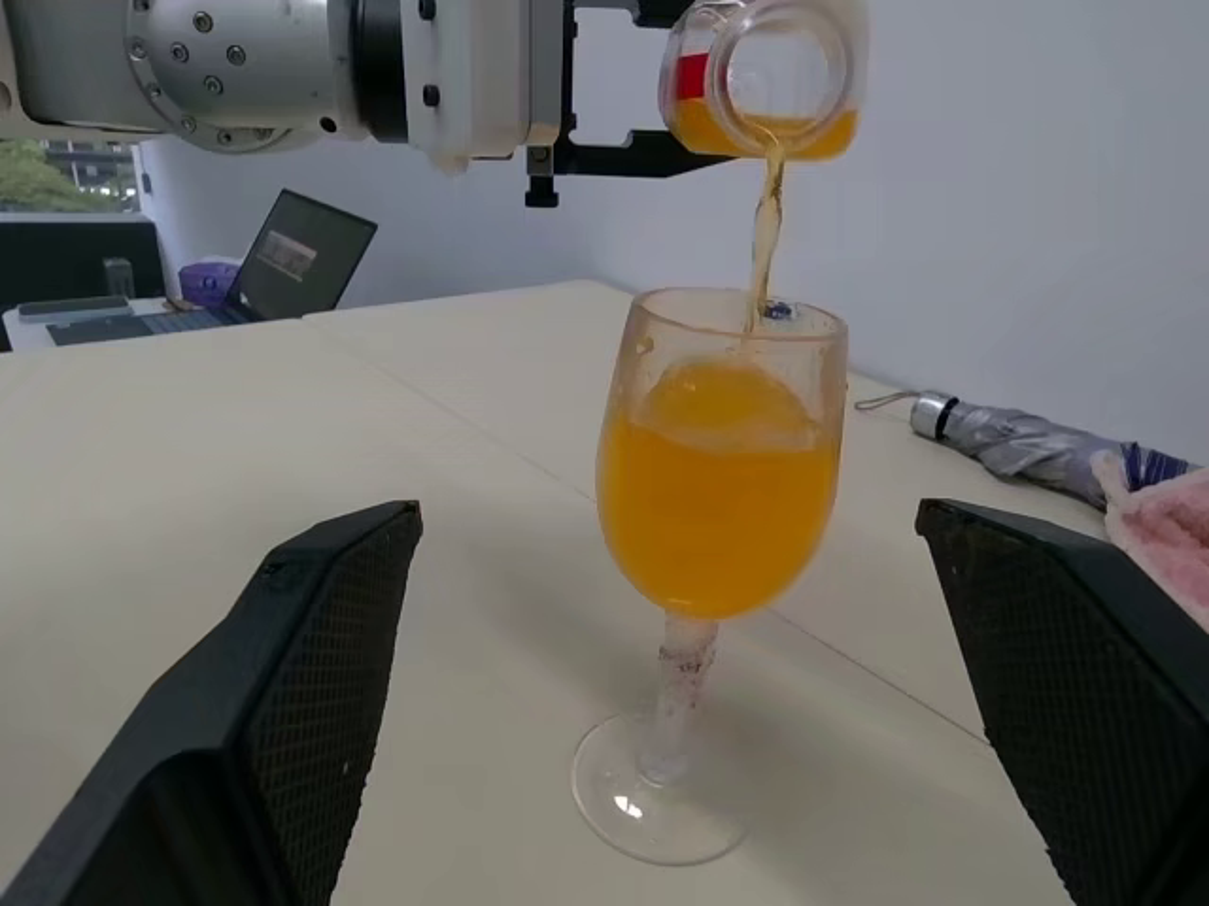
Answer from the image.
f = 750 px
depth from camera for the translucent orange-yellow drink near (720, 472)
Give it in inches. Around 7.5 in.
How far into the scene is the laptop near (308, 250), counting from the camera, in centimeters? Close to 113.4 cm.
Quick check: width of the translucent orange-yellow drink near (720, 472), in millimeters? I'd say 71 mm.
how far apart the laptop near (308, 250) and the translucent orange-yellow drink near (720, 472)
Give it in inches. Estimated: 43.3 in.
